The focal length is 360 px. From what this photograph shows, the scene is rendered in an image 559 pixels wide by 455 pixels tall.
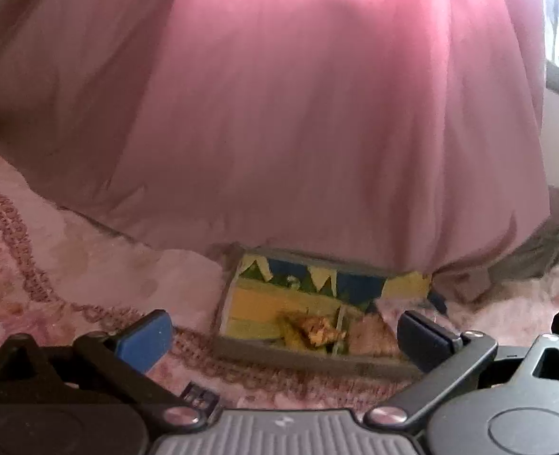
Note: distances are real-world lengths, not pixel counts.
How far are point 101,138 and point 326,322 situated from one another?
594mm

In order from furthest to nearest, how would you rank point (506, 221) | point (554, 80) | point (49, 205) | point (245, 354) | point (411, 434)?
point (554, 80), point (506, 221), point (49, 205), point (245, 354), point (411, 434)

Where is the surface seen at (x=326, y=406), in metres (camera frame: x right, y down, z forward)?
(0.051, 0.197, 0.353)

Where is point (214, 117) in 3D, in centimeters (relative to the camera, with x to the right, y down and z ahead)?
(-12.5, -20.8, 64.5)

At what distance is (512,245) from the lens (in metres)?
0.571

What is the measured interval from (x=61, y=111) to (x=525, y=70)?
3.287 ft

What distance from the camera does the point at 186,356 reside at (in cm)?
38.7

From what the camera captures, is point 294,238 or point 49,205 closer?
point 49,205

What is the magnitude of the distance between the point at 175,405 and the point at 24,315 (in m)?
0.416

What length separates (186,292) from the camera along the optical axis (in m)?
0.462

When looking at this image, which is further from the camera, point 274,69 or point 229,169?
point 229,169

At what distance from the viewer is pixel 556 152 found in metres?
0.689

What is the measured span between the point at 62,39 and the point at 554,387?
2.751 ft

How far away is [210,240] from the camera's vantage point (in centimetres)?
64.1

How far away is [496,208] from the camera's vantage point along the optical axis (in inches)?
22.00

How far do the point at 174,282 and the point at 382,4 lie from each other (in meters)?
0.615

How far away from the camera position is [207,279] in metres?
0.494

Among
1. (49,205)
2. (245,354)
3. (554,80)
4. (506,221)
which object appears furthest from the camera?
(554,80)

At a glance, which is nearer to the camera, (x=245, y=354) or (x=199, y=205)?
(x=245, y=354)

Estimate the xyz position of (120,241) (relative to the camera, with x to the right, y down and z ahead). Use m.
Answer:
(-0.266, 0.023, 0.550)

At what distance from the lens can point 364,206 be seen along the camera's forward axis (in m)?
0.648

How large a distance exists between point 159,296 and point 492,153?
59.7 cm

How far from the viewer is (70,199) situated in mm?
672
